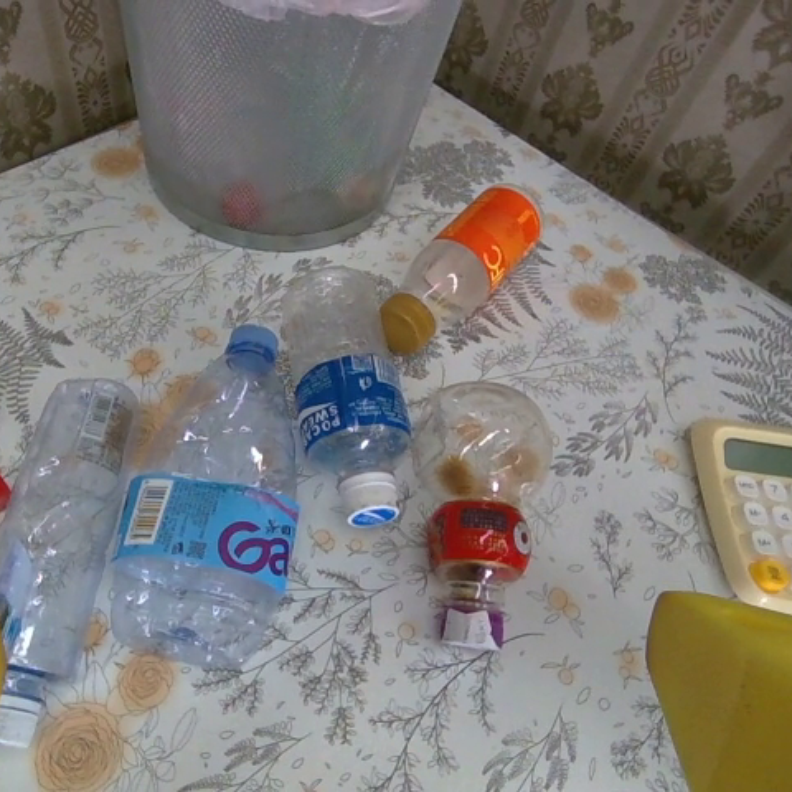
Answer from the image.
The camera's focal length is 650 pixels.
left/right shift for the beige calculator = 28.9 centimetres right
the blue label @ 226,527 sideways distance from gripper = 4.3 centimetres left
required lateral move for the orange-labelled bottle @ 469,259 = right
the small round red-labelled bottle @ 484,436 left-right offset = 9.5 centimetres right
tool tip to the small round red-labelled bottle @ 484,436 along axis = 24.1 centimetres
